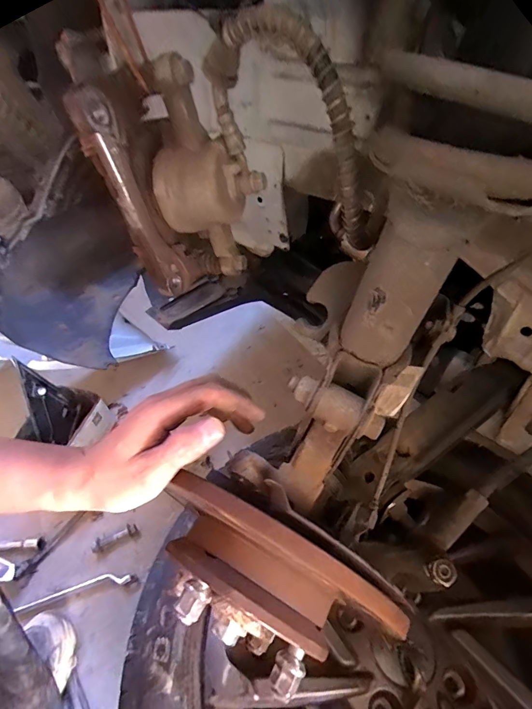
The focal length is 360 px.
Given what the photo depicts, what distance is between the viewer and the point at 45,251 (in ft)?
2.099

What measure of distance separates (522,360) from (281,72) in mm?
392

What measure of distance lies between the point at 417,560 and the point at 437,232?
26.4cm

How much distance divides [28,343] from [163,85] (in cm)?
40.7

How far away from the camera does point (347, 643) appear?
0.380 meters

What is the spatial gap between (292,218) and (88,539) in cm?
63.7

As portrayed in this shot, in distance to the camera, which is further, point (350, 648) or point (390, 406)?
point (350, 648)

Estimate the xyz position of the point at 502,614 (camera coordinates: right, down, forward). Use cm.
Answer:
(25.1, 27.6, 38.5)

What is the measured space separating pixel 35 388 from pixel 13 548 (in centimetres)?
27.8

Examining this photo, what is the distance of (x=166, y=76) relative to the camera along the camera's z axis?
25.4 cm

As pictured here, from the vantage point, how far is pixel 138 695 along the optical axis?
35.7cm

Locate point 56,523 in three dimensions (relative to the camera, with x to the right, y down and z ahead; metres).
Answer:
(-0.386, 0.311, 0.668)

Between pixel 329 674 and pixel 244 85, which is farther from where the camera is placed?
pixel 244 85

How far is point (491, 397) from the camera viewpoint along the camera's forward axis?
0.393m

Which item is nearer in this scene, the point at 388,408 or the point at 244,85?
the point at 388,408

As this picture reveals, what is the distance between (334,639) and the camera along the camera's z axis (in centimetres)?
37.3

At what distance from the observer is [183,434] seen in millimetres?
239

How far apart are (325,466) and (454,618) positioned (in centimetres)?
29.2

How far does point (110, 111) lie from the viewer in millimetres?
272

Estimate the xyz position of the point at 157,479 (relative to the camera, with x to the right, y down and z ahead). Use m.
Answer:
(-0.073, 0.084, 0.243)

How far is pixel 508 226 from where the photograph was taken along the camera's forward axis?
21.0 centimetres

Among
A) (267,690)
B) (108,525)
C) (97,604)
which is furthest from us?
(108,525)

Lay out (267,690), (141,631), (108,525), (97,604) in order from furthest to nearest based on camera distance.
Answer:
(108,525) > (97,604) > (141,631) > (267,690)
